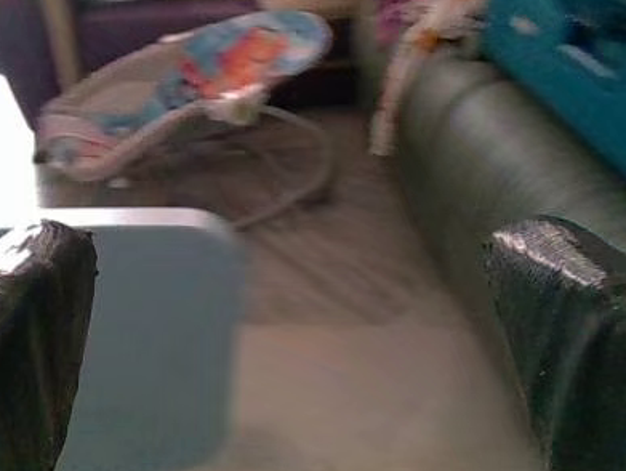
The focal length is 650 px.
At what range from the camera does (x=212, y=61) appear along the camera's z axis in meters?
1.41

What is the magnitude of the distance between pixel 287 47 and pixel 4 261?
4.304 feet

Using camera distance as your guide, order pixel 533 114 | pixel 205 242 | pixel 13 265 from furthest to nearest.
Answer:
pixel 533 114
pixel 205 242
pixel 13 265

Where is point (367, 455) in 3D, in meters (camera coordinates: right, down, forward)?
(0.074, 0.309, 0.941)

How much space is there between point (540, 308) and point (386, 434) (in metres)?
0.92

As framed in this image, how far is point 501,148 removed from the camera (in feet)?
2.87

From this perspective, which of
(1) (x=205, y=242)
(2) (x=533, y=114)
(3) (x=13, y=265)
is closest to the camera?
(3) (x=13, y=265)

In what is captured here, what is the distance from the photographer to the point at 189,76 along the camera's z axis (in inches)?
55.18

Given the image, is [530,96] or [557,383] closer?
[557,383]

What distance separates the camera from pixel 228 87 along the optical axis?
4.378 feet

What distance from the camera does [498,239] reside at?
0.339 feet

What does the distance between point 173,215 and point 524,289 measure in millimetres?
292

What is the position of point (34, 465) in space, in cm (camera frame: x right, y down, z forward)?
(-3.2, 2.7, 7.3)

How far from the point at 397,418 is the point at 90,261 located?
94.2 cm

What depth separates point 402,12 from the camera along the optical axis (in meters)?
1.18

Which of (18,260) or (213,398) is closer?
(18,260)

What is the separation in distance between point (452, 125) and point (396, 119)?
0.633 feet

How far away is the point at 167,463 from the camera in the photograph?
422 millimetres

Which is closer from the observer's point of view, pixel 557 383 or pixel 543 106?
pixel 557 383

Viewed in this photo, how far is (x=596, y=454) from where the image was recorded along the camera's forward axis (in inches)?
3.07

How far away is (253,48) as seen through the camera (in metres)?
1.38

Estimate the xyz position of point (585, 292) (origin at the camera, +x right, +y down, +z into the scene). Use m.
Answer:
(0.031, 0.006, 0.078)

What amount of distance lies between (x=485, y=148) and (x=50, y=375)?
0.87 metres
